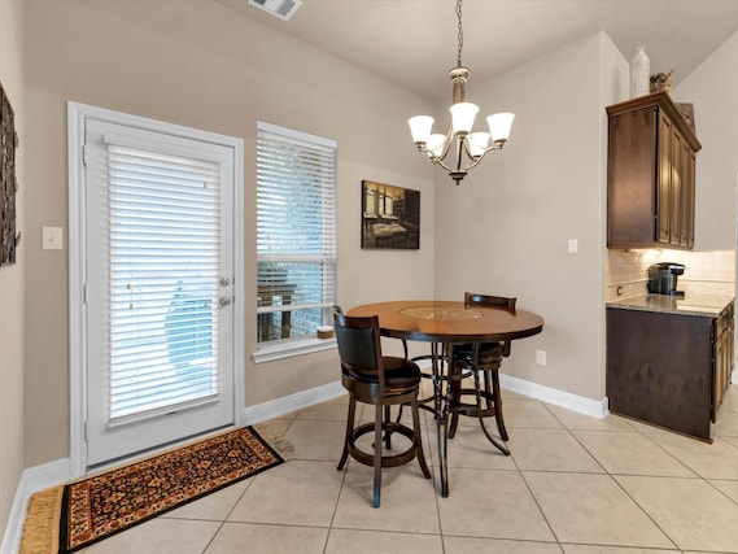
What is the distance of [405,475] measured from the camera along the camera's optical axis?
2078mm

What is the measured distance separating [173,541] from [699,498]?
258cm

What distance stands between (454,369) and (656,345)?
63.0 inches

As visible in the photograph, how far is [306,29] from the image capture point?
2.76m

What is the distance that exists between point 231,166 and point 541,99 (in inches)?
104

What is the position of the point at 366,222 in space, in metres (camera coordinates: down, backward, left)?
(-0.51, -3.38, 0.02)

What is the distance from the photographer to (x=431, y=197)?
405 centimetres

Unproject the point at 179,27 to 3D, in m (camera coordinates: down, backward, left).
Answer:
(-1.59, -2.31, 1.21)

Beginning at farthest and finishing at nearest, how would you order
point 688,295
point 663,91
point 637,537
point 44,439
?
point 688,295
point 663,91
point 44,439
point 637,537

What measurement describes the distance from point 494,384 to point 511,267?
54.9 inches

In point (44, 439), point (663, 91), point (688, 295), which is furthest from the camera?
point (688, 295)

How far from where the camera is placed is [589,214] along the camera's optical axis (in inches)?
112

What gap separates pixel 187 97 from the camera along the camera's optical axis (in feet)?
7.75

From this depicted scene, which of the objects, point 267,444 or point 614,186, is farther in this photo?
point 614,186

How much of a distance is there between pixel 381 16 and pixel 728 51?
135 inches

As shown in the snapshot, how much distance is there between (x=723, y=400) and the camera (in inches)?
124

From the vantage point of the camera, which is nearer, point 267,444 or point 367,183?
point 267,444

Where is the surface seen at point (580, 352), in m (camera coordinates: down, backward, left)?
(0.61, -2.92, -1.71)

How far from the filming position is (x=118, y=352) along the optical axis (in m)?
2.14

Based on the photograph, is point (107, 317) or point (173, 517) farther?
point (107, 317)

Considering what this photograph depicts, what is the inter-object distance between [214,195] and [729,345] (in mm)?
4429

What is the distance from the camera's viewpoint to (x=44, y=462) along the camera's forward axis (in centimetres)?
194

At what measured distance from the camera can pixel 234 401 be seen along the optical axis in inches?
102
